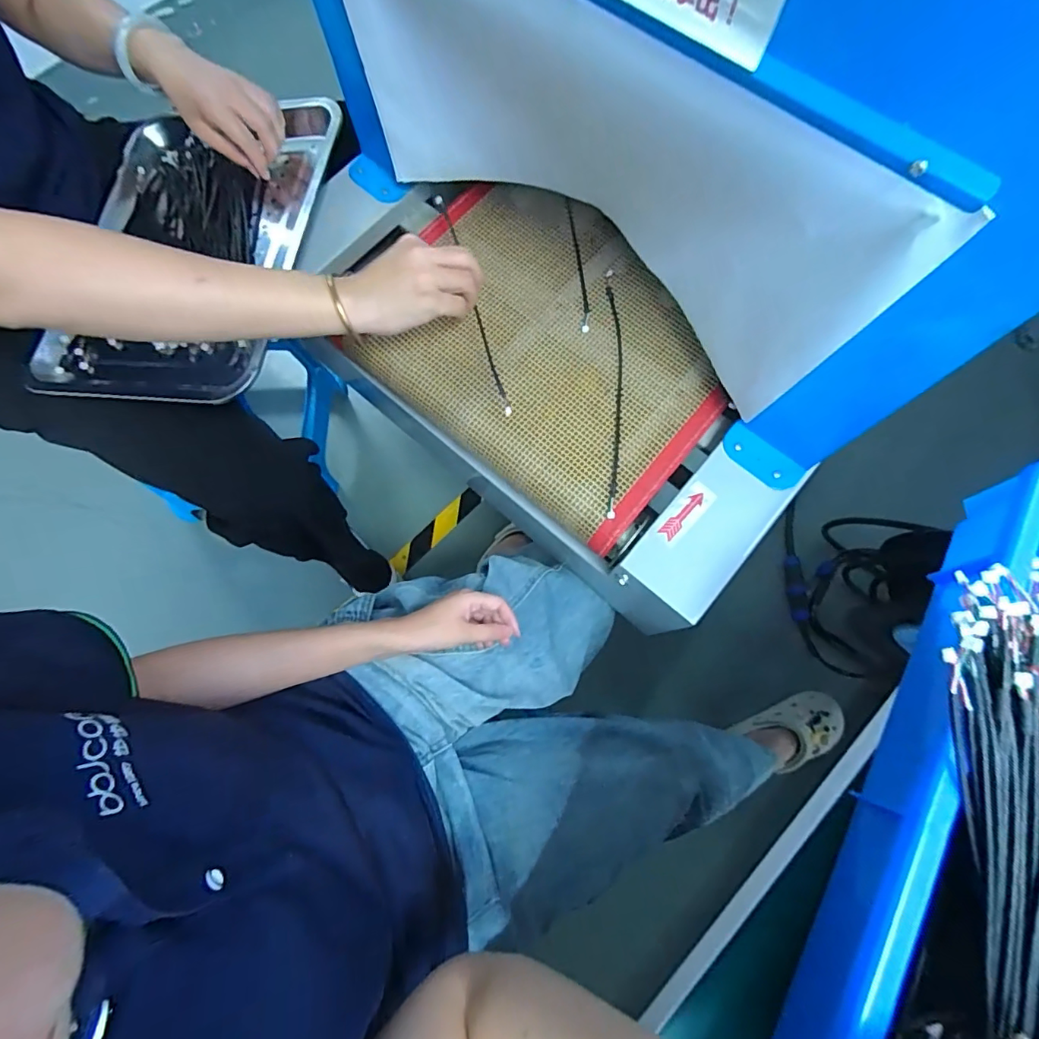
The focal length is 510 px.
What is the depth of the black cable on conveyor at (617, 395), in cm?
53.5
